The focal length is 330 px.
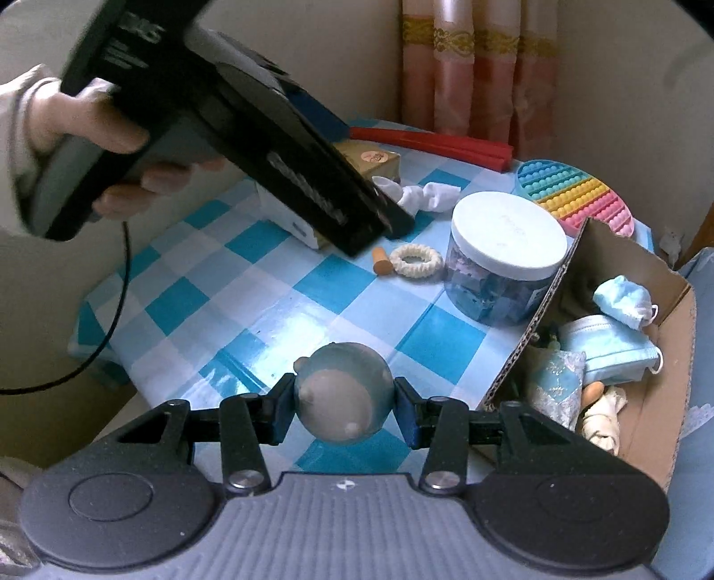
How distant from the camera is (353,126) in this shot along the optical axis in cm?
54.9

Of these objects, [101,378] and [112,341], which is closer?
[112,341]

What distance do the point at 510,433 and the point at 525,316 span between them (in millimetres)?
207

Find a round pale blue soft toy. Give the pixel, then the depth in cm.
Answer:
(344, 391), 11.3 cm

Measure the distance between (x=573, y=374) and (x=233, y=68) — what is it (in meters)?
0.25

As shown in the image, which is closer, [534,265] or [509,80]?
[534,265]

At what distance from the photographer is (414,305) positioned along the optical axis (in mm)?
278

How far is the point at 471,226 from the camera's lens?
235 mm

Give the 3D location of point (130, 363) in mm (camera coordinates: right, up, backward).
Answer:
(-196, -52, -254)

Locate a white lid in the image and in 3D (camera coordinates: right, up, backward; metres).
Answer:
(504, 237), at (0.119, 0.052, -0.225)

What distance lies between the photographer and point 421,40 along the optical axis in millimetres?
498

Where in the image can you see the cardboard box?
(554, 304)

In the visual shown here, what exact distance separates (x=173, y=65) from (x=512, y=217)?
9.91 inches

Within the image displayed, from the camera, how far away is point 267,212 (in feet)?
1.15

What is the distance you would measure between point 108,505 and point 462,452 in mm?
73

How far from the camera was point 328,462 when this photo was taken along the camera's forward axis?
19.9 centimetres

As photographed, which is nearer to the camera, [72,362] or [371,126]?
[72,362]

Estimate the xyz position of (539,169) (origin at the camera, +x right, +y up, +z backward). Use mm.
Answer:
(294, 208, -411)

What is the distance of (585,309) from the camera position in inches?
9.70

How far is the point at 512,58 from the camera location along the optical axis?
452mm

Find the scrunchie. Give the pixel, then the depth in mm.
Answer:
(415, 261), 310 mm
